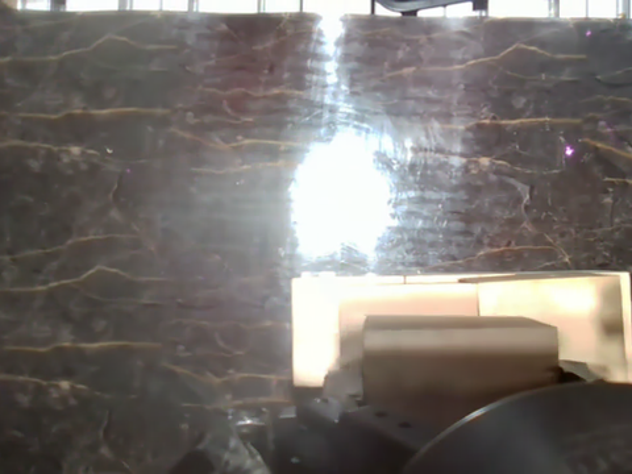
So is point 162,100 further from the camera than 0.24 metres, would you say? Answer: yes
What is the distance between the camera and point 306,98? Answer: 0.379 metres
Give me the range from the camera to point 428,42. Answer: 0.376 metres
